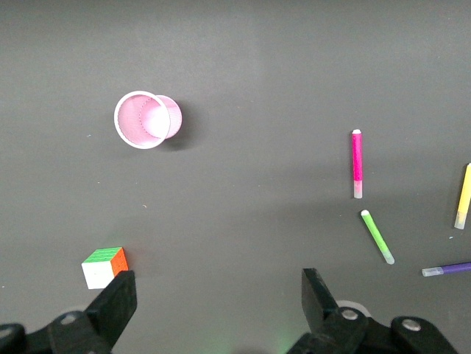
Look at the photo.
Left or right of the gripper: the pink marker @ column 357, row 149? right
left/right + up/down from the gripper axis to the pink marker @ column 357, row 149 23.1 cm to the right, 8.7 cm up
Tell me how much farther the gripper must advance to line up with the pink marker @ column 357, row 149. 37.1 cm
